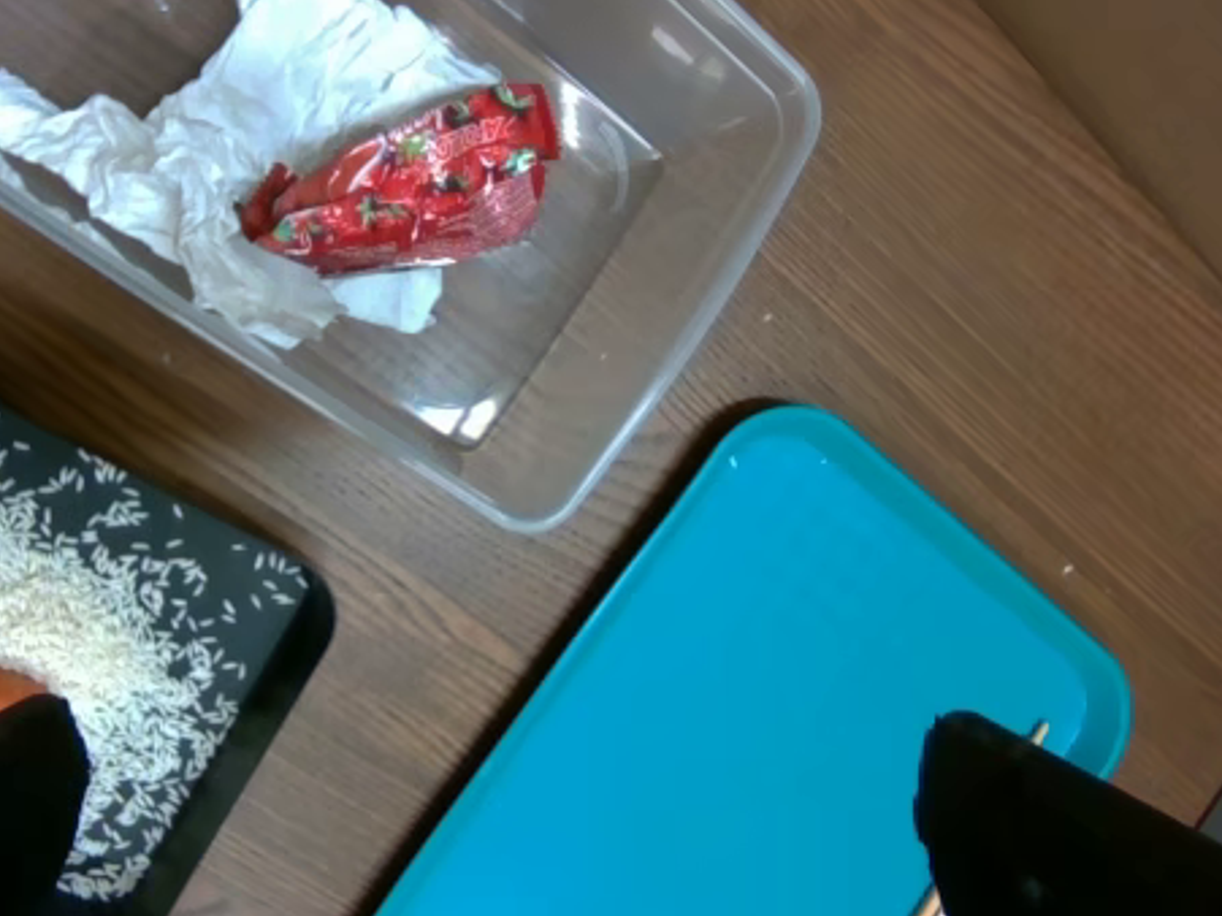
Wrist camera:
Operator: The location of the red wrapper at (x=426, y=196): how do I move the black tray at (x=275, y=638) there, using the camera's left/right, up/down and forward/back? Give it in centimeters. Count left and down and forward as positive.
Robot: (-6.9, -16.9, -6.0)
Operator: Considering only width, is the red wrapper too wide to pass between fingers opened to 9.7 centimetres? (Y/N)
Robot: N
